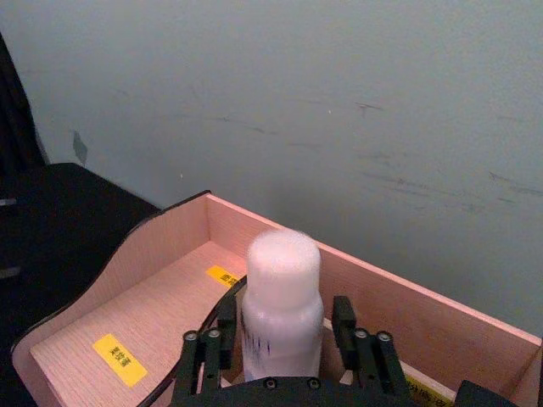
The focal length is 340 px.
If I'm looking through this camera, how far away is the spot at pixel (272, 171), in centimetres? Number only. 38.1
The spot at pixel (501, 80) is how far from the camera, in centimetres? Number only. 21.9
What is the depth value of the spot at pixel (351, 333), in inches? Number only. 5.6
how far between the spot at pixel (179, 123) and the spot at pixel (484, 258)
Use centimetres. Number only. 38.2
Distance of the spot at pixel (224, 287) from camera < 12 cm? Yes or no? no
